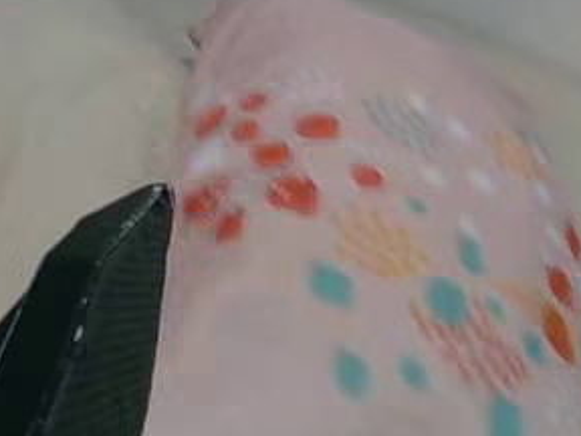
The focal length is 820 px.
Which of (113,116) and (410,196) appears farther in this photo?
(113,116)

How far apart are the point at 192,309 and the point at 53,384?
34.8 centimetres

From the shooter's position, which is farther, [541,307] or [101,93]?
[101,93]

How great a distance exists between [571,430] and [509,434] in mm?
49

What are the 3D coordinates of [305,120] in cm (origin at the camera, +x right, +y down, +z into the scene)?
(1.1, -6.7, 55.7)

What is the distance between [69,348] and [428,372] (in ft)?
1.18

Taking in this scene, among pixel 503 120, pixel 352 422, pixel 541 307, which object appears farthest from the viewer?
pixel 503 120

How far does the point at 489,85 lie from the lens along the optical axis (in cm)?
69.7

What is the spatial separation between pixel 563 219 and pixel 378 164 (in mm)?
161

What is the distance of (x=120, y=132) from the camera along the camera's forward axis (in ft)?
2.07

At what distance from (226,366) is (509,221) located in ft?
0.77

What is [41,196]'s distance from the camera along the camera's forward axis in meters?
0.57

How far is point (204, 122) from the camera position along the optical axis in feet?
1.93

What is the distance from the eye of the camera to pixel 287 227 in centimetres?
46.7

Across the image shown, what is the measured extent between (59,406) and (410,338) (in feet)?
1.20

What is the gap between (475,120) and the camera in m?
0.61

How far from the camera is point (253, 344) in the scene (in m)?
0.41

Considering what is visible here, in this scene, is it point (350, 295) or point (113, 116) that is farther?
point (113, 116)

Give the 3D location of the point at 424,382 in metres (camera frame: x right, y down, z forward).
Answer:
(0.067, 0.081, 0.419)

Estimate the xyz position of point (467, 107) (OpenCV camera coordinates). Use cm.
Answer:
(13.6, -8.4, 62.0)

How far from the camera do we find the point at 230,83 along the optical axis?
0.62 meters

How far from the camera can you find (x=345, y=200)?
48.9cm

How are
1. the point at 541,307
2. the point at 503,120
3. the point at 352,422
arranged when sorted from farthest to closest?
1. the point at 503,120
2. the point at 541,307
3. the point at 352,422
